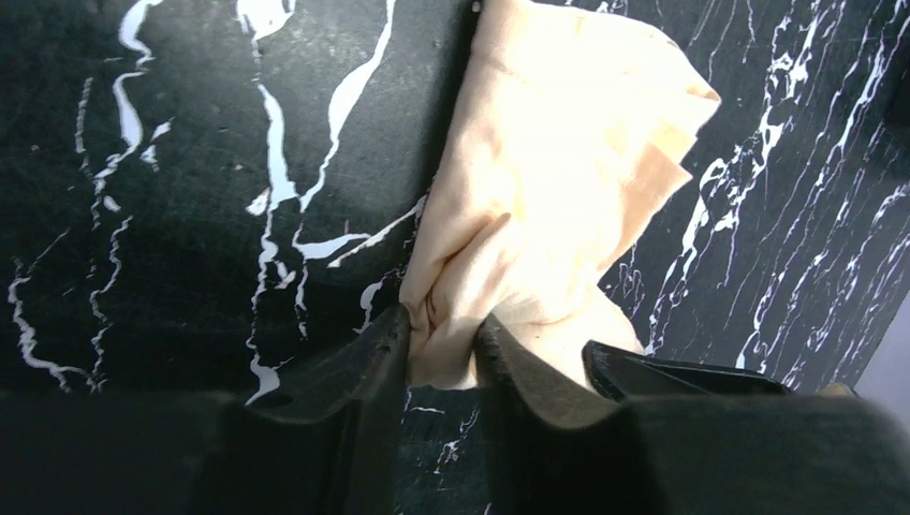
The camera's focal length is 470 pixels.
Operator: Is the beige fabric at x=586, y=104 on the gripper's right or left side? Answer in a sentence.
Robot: Relative to the gripper, the beige fabric at x=586, y=104 is on the right.
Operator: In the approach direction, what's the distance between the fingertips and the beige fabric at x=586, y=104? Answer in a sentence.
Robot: The beige fabric at x=586, y=104 lies ahead of the gripper tips, along the gripper axis, by 5.8 cm.
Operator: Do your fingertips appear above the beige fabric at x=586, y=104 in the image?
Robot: No.
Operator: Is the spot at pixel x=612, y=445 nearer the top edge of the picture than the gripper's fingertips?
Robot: No.
